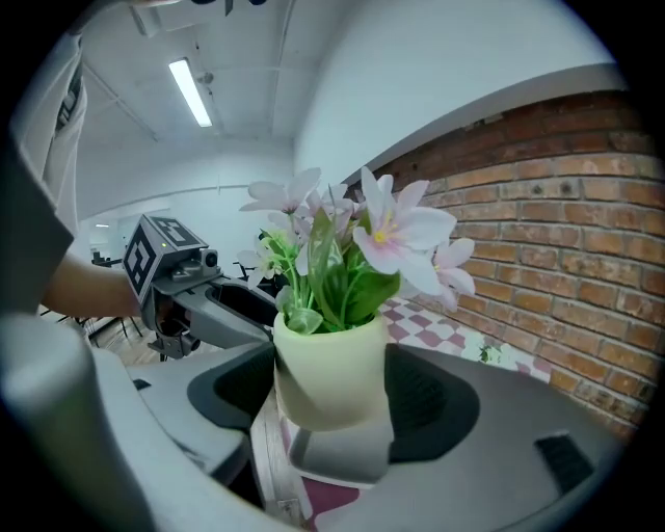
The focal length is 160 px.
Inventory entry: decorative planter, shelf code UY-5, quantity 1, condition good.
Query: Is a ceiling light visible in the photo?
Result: Yes, a long ceiling light is visible.
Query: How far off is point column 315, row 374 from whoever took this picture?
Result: 7.1 centimeters
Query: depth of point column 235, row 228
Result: 232.1 centimeters
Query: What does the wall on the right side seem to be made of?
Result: It seems to be made of bricks.
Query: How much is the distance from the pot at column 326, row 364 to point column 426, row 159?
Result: 72.9 centimeters
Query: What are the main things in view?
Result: Potted flowers, grippers, a wall, an arm, a ceiling light
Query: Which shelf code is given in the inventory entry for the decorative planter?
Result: The shelf code given is UY-5.
